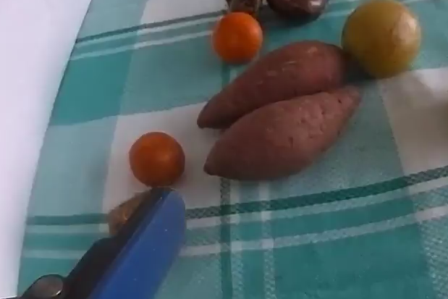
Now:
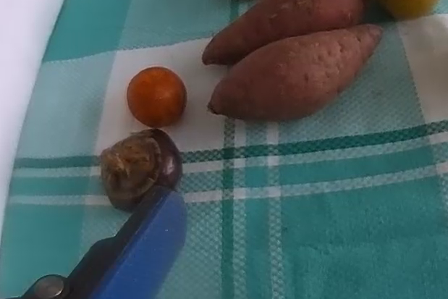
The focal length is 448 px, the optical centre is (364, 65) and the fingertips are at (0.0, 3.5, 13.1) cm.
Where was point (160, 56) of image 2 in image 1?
[158, 120]
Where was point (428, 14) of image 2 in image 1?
[406, 71]
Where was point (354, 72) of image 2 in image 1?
[336, 131]
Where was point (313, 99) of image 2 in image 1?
[299, 158]
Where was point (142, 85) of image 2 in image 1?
[143, 149]
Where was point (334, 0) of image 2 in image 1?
[316, 65]
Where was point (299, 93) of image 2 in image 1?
[286, 154]
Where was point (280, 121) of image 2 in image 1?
[270, 179]
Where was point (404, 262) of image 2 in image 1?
out of view
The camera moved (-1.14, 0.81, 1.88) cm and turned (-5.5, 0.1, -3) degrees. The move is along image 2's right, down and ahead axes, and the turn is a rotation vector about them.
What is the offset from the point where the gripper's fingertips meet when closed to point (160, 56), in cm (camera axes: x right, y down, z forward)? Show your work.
In image 1: (158, 120)
Lens distortion: too large to triangulate
Depth ≈ 25.1 cm
Right of the camera ≈ -12.4 cm
Down from the camera ≈ -0.6 cm
From the fingertips = (right, down, depth) - fingertips = (-12.4, -0.6, 25.1) - (0.0, 3.5, 13.1) = (-12.4, -4.1, 12.0) cm
Is that point where the fingertips would close? no
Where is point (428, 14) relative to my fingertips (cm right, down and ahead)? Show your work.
In image 1: (406, 71)
Lens distortion: small
Without the rotation = (406, 71) rotated by (5.5, -0.1, 3) degrees = (406, 30)
Shift in x = 406 - 428 = -22 px
Pixels from centre = 406 - 364 = 42 px
Depth = (focal length × move right - pixels from centre × move ahead) / shift = (448 × (-1.14) - 42 × 1.88) / (-22) = (-510.72 - 78.96) / (-22) = -589.68 / (-22) = 26.8 cm
Right of the camera = (x - centre x) × depth / focal length = (428 - 364) × 26.8 / 448 = 3.8 cm
Down from the camera = (y - centre y) × depth / focal length = (14 - 65) × 26.8 / 448 = -3.1 cm
From the fingertips = (right, down, depth) - fingertips = (3.8, -3.1, 26.8) - (0.0, 3.5, 13.1) = (3.8, -6.6, 13.7) cm
Is that point where the fingertips would close? no
